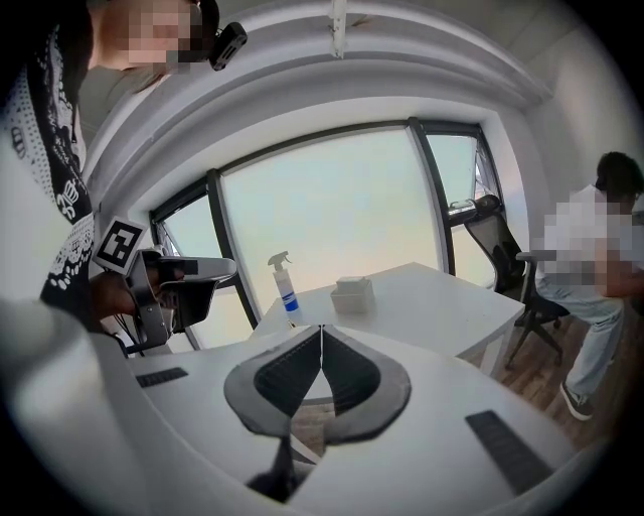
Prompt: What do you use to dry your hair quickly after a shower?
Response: A hair dryer

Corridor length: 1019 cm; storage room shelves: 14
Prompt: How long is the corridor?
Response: 1019 cm

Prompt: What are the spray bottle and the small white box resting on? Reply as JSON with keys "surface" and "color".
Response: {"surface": "table", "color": "white"}

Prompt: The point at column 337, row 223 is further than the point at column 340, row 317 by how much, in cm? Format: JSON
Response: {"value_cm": 61.4}

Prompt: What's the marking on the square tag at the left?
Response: It has a blocky black-and-white pattern, like a fiducial marker.

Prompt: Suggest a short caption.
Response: A gripper's view of a bright room with white tables, a spray bottle and two people.

